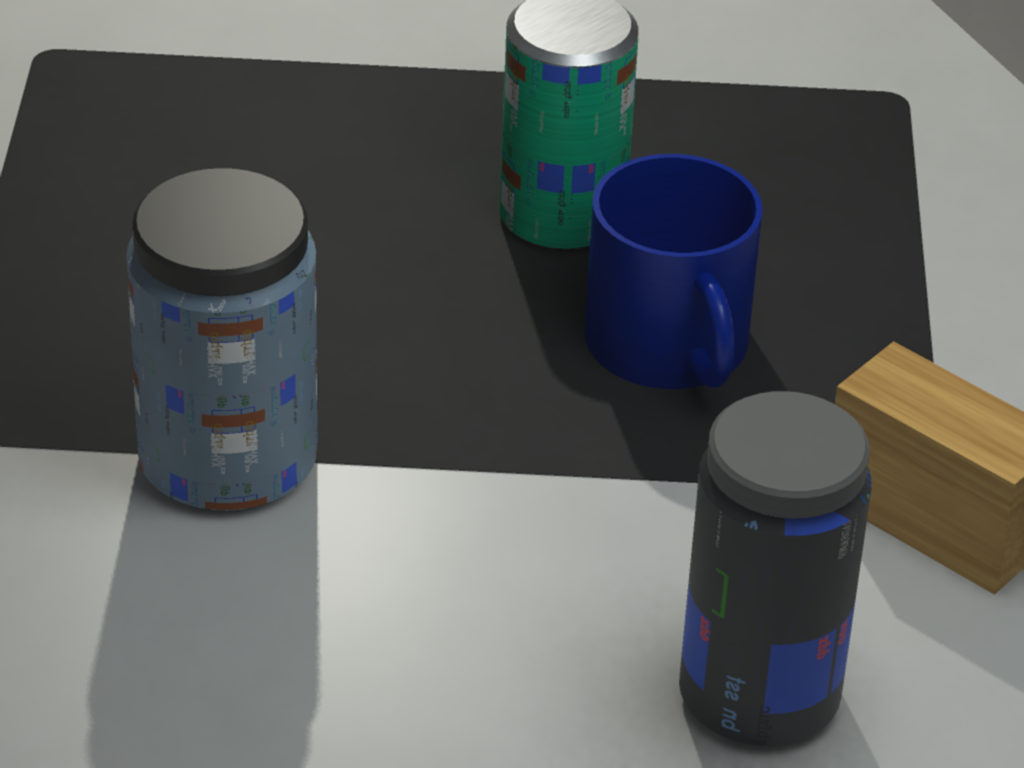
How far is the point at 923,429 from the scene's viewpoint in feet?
4.728

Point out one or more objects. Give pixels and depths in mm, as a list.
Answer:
- mug [672, 294]: 1523 mm
- jar [774, 567]: 1307 mm

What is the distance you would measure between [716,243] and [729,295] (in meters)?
0.063

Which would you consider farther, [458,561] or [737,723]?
[458,561]

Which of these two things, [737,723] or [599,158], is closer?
[737,723]

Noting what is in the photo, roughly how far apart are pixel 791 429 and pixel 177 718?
297mm

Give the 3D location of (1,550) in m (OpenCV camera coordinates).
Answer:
(-0.233, 0.076, 1.460)

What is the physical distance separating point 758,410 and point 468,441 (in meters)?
0.239

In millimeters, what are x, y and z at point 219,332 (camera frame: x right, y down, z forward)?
(-129, -23, 1407)

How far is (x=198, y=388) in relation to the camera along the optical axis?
4.690 ft

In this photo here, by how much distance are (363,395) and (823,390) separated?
225 mm

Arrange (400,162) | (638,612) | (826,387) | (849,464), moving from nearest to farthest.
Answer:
(849,464) < (638,612) < (826,387) < (400,162)

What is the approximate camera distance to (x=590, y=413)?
5.072 ft

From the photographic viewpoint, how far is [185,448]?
1456 millimetres

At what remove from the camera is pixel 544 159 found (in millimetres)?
1602

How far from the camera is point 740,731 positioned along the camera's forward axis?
1.372 meters

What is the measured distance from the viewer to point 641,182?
1.574 m

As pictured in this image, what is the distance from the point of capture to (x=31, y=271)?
1.615 m
